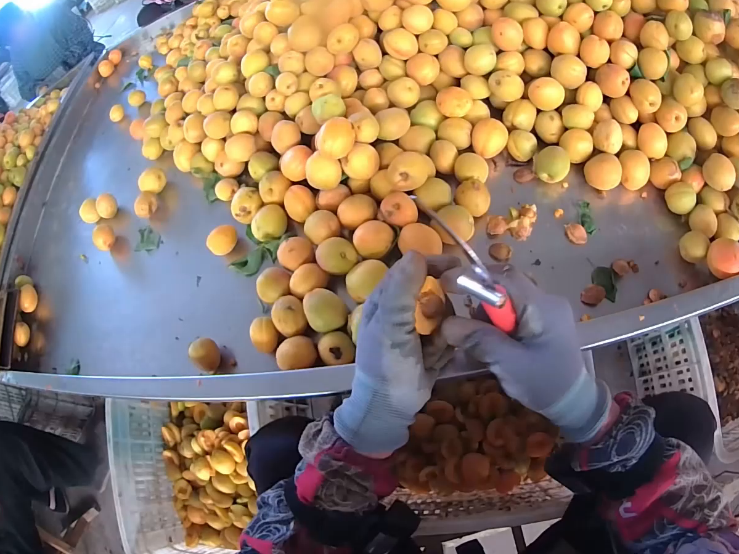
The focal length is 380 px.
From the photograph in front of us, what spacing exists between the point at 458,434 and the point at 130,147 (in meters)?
0.871

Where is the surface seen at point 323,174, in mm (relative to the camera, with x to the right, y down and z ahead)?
(-54, -116, 419)

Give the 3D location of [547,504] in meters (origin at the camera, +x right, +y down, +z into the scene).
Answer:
(0.239, 0.327, 0.420)

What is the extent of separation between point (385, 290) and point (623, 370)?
70.1 cm

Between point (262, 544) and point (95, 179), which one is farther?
point (95, 179)

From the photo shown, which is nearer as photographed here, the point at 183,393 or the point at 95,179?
the point at 183,393

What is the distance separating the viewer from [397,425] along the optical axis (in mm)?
267

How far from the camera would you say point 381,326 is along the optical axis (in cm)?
25.7

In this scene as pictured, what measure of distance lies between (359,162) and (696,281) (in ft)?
1.461

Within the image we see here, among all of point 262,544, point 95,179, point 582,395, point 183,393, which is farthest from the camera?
point 95,179

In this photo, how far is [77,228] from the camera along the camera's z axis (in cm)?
61.5

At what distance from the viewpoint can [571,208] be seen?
0.411 metres

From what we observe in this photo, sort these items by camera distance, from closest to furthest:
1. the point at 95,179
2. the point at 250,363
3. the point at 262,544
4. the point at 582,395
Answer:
the point at 582,395, the point at 262,544, the point at 250,363, the point at 95,179

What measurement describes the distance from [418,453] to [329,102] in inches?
23.14

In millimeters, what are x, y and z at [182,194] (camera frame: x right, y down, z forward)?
(-309, -130, 558)

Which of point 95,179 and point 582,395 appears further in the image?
point 95,179

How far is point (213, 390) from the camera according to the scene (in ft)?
1.200

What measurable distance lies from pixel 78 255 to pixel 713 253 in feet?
3.323

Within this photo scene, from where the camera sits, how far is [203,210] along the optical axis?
52.8cm

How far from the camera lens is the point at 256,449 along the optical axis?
354 millimetres

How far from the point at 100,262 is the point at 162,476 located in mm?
478

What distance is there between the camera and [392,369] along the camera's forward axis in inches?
9.77

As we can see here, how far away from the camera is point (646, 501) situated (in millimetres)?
195
